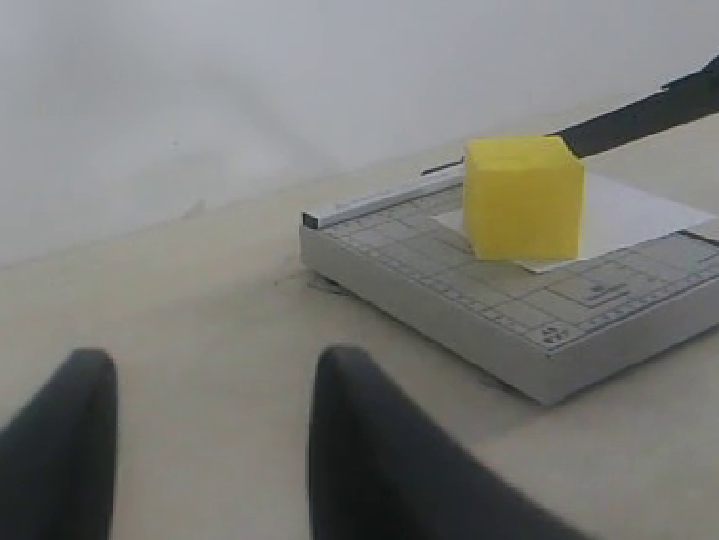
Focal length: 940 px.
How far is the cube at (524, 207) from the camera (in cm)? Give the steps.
Real size: about 7.8 cm
Edges: (524, 138), (524, 258)
Apparent size = 258 - 138 = 120 px
Distance = focal length * real size / apparent size = 940 * 7.8 / 120 = 61.1 cm
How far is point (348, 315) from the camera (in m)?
0.60
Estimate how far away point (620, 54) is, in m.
0.97
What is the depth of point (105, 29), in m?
0.69
